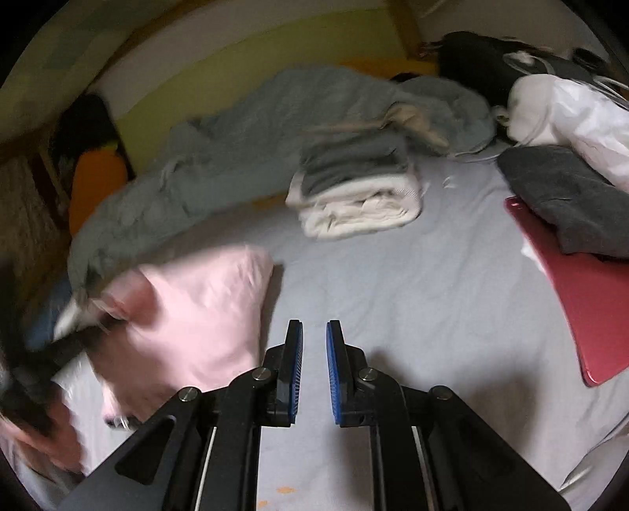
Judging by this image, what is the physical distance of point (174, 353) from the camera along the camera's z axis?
196 mm

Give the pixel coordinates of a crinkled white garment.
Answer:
[570,109]

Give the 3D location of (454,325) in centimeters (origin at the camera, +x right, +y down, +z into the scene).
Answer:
(10.8, 4.7, 16.1)

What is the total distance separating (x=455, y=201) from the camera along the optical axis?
25.9cm

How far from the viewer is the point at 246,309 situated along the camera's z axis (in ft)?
0.728

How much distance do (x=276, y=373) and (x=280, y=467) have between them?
113mm

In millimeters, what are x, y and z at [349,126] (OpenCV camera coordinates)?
(79, -314, 479)

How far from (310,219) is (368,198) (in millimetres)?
81

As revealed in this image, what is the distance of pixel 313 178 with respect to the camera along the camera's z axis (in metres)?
0.308

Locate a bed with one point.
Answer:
(412,275)

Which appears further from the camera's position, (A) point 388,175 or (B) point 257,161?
(B) point 257,161

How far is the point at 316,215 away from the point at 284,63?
93.8 cm

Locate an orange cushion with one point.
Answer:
(96, 184)

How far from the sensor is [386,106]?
41.2 cm

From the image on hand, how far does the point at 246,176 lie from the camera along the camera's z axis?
0.497 metres

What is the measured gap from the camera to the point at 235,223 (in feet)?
1.538

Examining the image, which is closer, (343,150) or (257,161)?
(343,150)

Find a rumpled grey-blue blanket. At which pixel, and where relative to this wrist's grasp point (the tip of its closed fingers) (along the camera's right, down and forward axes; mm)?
(236,157), offset (-207, -319, 437)

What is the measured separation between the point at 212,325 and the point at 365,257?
0.171 metres

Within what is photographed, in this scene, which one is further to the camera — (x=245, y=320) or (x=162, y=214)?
(x=162, y=214)

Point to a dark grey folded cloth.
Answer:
(570, 196)

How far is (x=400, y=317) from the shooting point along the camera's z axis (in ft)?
0.614
